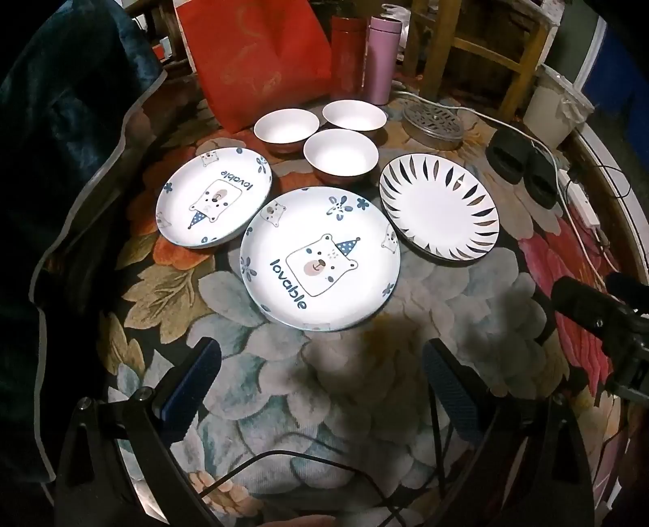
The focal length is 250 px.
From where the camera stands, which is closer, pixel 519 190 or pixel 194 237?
pixel 194 237

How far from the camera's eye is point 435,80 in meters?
0.434

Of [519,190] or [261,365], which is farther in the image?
[519,190]

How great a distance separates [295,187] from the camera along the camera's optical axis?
366mm

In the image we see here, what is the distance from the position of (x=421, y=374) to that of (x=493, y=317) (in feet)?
0.448

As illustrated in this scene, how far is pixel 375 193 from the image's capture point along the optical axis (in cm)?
36.3

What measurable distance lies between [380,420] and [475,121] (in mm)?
699

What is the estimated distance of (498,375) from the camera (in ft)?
0.828

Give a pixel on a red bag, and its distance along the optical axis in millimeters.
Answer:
[256, 61], 305 millimeters

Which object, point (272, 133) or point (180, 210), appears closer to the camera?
point (180, 210)

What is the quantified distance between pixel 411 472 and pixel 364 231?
0.315m

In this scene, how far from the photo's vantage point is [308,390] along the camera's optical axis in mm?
254

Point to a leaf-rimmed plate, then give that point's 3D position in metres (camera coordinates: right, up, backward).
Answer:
(439,207), at (0.180, 0.098, -0.352)

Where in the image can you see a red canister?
[347,53]

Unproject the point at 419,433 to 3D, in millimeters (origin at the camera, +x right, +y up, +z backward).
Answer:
(111, -190, -231)

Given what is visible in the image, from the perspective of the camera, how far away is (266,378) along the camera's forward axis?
25.8cm

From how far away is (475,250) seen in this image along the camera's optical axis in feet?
1.010

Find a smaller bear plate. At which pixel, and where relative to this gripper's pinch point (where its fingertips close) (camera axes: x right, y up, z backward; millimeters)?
(214, 198), offset (-169, 146, -217)

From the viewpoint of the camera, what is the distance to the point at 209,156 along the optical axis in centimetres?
35.5

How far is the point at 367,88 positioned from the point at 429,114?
5.97 inches

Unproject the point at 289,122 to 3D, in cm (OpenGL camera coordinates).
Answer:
(-6.2, 26.5, -38.9)

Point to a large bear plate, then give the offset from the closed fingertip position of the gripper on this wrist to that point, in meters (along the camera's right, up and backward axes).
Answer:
[321, 260], offset (-0.004, 0.047, -0.178)
